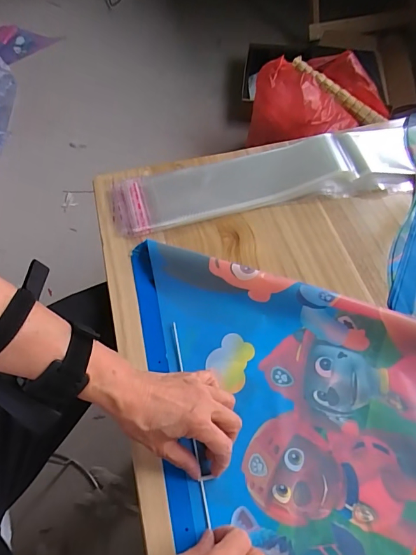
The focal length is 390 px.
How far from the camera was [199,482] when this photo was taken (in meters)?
0.393

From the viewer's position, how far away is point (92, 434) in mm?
894

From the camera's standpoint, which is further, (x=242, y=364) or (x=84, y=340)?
(x=242, y=364)

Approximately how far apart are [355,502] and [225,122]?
4.514 ft

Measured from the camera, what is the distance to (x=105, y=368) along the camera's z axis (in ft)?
1.108

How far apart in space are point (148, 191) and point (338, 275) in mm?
301

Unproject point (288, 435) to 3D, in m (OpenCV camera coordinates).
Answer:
(0.085, 0.168, 0.415)

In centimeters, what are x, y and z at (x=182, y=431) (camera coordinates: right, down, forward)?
(-2.3, 14.1, 35.2)

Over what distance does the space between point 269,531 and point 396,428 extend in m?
0.170

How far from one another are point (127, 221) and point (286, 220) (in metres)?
0.229

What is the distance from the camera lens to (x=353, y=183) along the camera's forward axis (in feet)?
1.898

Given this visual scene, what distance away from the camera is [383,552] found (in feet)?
1.193

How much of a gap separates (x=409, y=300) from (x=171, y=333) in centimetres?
29.6

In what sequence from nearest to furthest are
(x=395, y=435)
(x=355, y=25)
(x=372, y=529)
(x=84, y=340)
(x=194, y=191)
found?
(x=84, y=340), (x=372, y=529), (x=395, y=435), (x=194, y=191), (x=355, y=25)

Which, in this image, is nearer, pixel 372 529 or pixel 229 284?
pixel 372 529

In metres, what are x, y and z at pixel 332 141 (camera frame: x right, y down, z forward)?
(0.188, -0.204, 0.598)

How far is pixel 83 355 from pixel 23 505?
70.5cm

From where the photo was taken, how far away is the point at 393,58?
56.87 inches

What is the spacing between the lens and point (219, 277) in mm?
502

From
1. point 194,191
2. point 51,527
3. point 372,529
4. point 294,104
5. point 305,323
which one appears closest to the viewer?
point 372,529

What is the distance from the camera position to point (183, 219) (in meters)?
0.563

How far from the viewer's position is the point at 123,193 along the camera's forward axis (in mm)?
590

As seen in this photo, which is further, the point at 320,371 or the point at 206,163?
the point at 206,163
